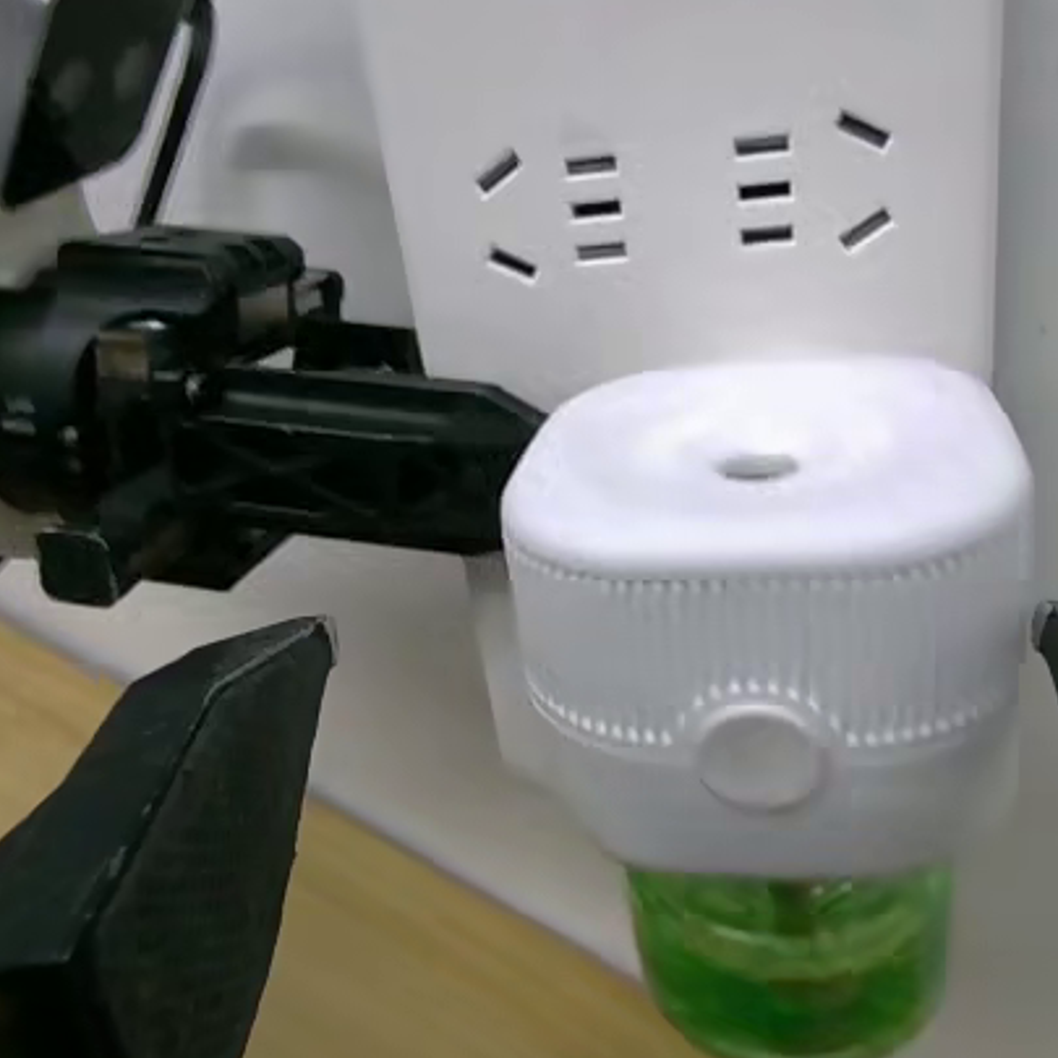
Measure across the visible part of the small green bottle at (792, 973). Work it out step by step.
Actual span ≈ 4.0 cm
Edges: (647, 975), (945, 972)
Span in pixels = √((945 - 647)² + (975 - 972)²) = 298 px
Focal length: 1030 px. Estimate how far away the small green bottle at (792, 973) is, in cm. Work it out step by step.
Distance = focal length · actual span / span in pixels = 1030 · 4.0 / 298 = 13.8 cm
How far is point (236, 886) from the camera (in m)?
0.076
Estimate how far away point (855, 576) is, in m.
0.093
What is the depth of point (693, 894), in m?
0.122
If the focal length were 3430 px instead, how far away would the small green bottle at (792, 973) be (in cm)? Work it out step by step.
Distance = focal length · actual span / span in pixels = 3430 · 4.0 / 298 = 46.0 cm
